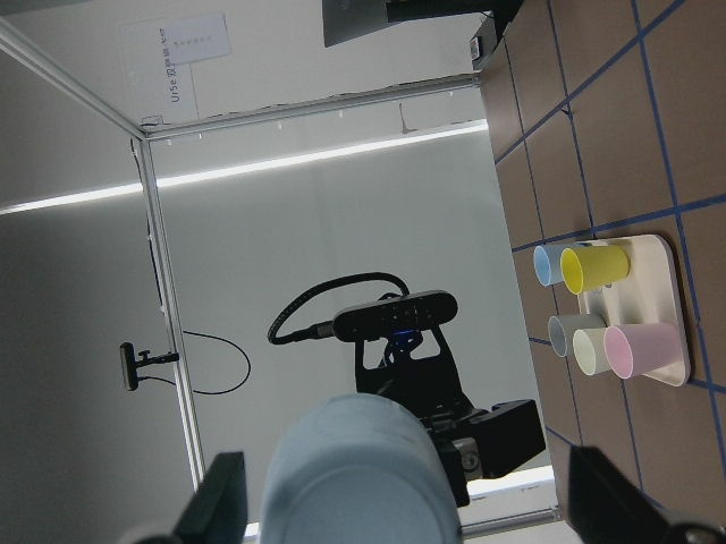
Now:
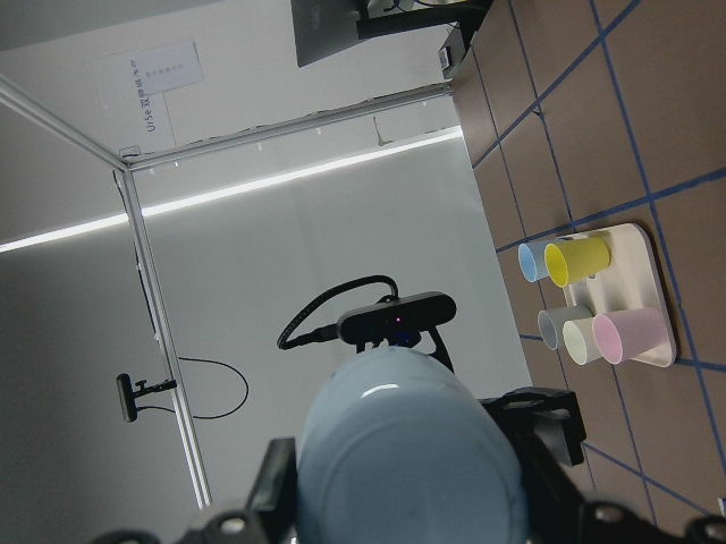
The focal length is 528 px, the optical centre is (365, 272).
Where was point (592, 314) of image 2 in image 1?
[605, 324]
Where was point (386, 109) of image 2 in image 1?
[411, 96]
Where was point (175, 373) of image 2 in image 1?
[178, 346]
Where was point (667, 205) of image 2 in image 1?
[694, 219]
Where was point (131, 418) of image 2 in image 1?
[131, 387]
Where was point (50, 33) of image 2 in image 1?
out of view
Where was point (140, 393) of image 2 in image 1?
[142, 363]
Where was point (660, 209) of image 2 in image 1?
[687, 222]
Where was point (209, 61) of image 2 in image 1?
[236, 35]
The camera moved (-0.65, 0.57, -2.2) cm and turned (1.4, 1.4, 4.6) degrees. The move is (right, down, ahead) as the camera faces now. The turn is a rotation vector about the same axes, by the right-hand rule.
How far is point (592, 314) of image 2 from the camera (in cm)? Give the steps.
Same point in image 1: (605, 324)
Lens distortion: small
With the camera's turn undone = (605, 324) rotated by (-1.4, -1.4, -4.6) degrees = (594, 318)
Disparity in y = 318 − 314 = 4 px, too small to triangulate
Depth by eye ≈ 98.4 cm
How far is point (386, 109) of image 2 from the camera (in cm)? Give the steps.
Same point in image 1: (411, 96)
Lens distortion: small
With the camera's turn undone = (411, 96) rotated by (-1.4, -1.4, -4.6) degrees = (384, 108)
Disparity in x = 384 − 386 = -2 px, too small to triangulate
Depth by eye ≈ 150.5 cm
